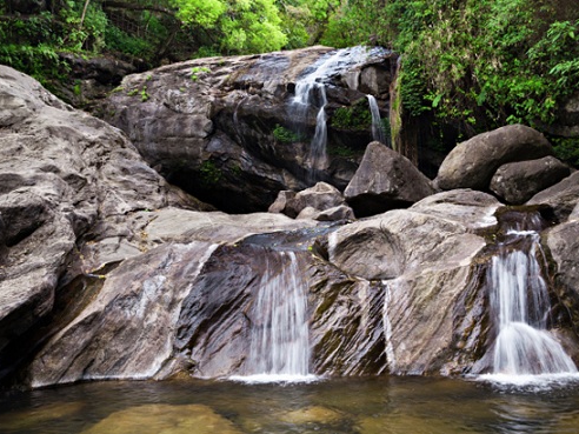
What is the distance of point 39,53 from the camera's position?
53.7 ft

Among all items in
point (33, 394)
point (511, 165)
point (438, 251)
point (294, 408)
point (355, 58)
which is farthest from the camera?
point (355, 58)

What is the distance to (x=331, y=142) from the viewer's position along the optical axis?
15219mm

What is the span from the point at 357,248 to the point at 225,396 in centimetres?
364

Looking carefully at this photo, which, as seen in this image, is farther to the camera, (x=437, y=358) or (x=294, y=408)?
(x=437, y=358)

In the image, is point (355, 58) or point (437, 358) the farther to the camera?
point (355, 58)

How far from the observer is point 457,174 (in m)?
10.5

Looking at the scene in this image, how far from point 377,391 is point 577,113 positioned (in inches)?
335

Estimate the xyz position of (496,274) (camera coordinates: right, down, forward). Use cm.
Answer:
(291, 81, 650)

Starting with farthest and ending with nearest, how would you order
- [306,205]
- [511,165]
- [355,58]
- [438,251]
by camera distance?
[355,58] > [306,205] > [511,165] > [438,251]

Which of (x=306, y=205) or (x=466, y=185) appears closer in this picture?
(x=466, y=185)

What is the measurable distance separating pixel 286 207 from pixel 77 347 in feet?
25.2

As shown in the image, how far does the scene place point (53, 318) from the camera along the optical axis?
6.79m

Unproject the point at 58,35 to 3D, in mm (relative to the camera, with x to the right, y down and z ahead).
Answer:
(-8959, -7022, 17858)

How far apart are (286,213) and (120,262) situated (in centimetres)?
609

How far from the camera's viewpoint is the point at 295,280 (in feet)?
23.3

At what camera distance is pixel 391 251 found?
7656 mm

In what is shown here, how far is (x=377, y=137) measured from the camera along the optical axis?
47.2ft

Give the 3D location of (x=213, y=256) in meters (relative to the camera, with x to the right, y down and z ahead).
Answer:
(-1.24, 0.65, 7.50)

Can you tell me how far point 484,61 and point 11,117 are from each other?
10.8m

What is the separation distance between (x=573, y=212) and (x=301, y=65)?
36.8ft

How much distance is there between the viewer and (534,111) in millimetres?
10305

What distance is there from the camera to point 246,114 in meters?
15.9
